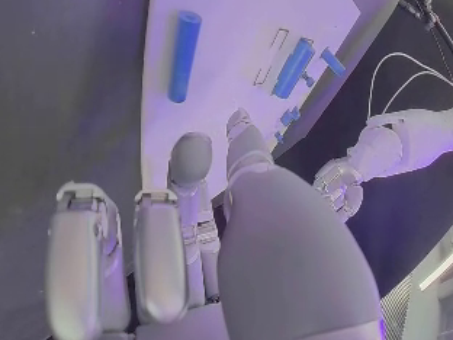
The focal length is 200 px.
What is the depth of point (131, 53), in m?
0.10
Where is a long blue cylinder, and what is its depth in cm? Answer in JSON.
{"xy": [189, 22], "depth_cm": 9.1}
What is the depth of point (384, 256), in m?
0.95
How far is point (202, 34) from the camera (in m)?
0.12
